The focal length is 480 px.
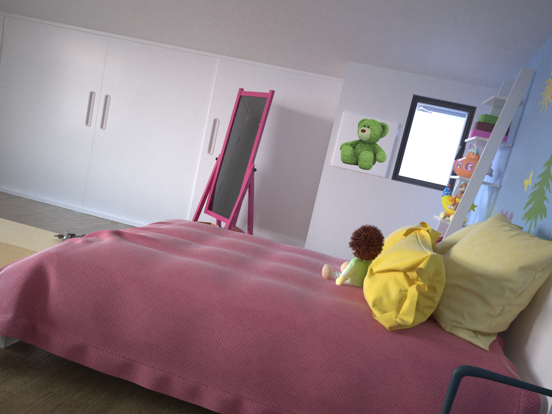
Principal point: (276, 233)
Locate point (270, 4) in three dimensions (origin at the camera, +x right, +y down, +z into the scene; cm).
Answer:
(-4, -158, 329)

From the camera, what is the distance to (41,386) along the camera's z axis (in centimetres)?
175

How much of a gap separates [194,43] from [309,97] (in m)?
1.13

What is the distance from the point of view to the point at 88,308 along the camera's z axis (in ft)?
5.90

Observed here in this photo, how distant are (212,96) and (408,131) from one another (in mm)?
1820

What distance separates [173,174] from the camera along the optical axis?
4.63 meters

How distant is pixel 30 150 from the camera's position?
4.88 meters

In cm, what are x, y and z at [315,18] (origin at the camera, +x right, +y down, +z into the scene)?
(27, -149, 332)

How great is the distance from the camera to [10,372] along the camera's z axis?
1.80 metres

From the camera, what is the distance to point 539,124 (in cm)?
265

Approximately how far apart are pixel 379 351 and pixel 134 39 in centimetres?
396

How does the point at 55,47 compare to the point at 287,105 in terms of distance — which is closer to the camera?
the point at 287,105

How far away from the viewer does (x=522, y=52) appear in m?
3.08

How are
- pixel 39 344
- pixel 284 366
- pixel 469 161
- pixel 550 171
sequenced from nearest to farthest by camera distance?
pixel 284 366 < pixel 39 344 < pixel 550 171 < pixel 469 161

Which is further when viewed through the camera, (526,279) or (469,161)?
(469,161)

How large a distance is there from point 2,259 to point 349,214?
2546 millimetres

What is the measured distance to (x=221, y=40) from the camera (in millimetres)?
4052

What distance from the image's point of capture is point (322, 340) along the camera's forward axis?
173 cm

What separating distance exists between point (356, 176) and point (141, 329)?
259 centimetres

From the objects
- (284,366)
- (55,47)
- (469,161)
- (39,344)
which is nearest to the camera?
(284,366)

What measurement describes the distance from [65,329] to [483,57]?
308cm

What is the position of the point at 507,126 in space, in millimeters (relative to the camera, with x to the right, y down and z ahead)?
(1459, -670, 3008)

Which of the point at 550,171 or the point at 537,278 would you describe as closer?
the point at 537,278
